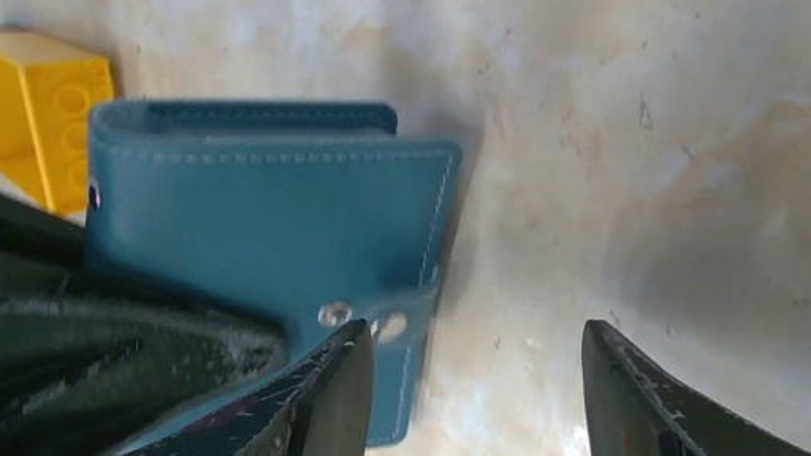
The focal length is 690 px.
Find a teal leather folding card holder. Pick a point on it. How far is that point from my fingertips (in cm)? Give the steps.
Where the fingertips would meet: pixel (477, 332), depth ≈ 14.9 cm
Teal leather folding card holder: pixel (270, 205), depth ≈ 14.9 cm
Ahead = object depth − fingertip depth = 14.9 − 14.9 = 0.0 cm
Right of the fingertips ≈ -4.5 cm
Down from the fingertips ≈ -2.8 cm
Straight-line distance = √(ahead² + right² + down²) = √(0.0² + (-4.5)² + (-2.8)²) = 5.3 cm
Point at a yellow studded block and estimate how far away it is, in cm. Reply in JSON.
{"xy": [35, 81], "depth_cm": 26.9}
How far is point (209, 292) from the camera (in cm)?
15.6
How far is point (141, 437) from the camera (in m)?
0.159
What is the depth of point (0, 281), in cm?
12.7
